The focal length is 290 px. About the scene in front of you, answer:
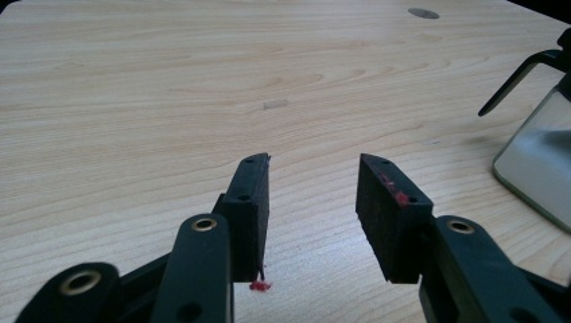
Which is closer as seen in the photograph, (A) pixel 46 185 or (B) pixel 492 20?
(A) pixel 46 185

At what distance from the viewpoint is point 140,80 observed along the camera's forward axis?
248 millimetres

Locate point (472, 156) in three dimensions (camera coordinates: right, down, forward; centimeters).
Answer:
(14.1, -0.3, 21.8)

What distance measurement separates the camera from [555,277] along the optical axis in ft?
0.50

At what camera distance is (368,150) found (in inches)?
8.34

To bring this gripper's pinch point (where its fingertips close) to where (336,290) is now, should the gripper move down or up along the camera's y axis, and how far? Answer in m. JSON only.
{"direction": "down", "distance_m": 0.055}

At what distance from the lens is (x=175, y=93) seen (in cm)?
23.8

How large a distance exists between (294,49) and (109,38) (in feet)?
0.62

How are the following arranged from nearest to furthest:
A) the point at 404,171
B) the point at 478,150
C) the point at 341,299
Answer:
the point at 341,299 < the point at 404,171 < the point at 478,150

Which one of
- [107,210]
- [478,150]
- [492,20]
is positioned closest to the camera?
[107,210]

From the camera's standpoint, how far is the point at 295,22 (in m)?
0.38

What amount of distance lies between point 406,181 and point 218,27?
0.32m

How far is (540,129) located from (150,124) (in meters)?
0.27

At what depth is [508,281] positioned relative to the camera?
2.02 inches

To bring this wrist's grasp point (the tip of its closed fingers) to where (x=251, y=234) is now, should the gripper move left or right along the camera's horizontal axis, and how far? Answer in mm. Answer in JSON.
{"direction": "left", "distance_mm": 19}

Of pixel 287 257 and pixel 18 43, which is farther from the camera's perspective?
pixel 18 43

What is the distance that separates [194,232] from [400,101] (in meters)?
0.24

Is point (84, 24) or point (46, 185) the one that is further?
point (84, 24)

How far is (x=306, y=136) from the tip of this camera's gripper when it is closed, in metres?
0.11

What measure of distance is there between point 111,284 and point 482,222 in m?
0.20

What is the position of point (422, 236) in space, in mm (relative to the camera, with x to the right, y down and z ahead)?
(34, 19, 72)

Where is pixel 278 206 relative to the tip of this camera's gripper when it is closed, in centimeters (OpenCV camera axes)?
(-1.4, 2.0, 5.6)

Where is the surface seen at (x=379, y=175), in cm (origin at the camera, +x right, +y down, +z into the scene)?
(2.8, 0.4, 8.6)

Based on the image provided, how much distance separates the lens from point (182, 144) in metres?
0.20

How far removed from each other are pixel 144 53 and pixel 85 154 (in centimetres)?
14.0

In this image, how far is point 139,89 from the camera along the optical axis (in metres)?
0.24

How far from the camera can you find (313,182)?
0.18 m
